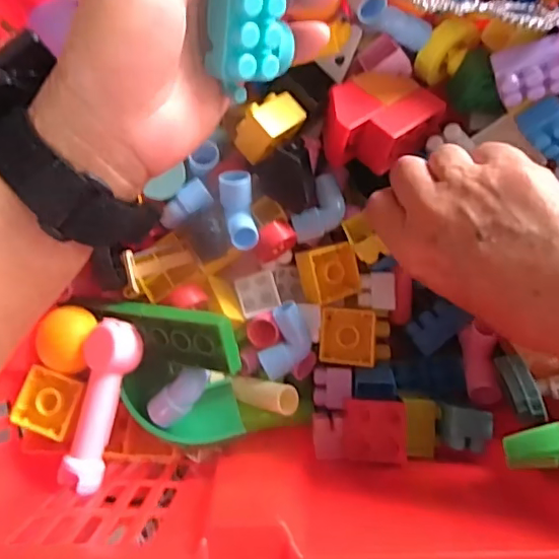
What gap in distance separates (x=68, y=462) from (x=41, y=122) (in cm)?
19.2

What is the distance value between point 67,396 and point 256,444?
0.11 m

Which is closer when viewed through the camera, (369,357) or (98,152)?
(98,152)

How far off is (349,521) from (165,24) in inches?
8.54

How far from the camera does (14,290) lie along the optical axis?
0.688ft

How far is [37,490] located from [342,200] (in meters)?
0.24

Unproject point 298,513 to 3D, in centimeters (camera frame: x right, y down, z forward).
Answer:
(0.6, 9.9, 26.3)

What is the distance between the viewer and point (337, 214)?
347 mm

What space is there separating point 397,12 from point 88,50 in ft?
0.71

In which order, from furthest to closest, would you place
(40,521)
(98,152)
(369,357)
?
(369,357) > (40,521) > (98,152)

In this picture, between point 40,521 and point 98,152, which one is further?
point 40,521

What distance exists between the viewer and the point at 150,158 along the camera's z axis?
21.0 cm

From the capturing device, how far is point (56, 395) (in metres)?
0.32

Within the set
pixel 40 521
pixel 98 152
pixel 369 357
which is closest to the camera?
pixel 98 152

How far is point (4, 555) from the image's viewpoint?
0.25 meters

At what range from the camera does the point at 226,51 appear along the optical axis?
21.2 cm

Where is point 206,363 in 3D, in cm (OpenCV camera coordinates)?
(-4.1, 4.2, 30.9)

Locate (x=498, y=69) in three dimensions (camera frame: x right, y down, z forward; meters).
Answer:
(0.118, -0.117, 0.304)

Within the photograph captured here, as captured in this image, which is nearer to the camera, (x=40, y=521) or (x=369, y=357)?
(x=40, y=521)

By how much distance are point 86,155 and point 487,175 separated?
17.7 centimetres

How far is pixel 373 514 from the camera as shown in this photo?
0.27 meters

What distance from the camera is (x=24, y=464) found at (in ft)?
1.05

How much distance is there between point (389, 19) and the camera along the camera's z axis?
32.8 cm
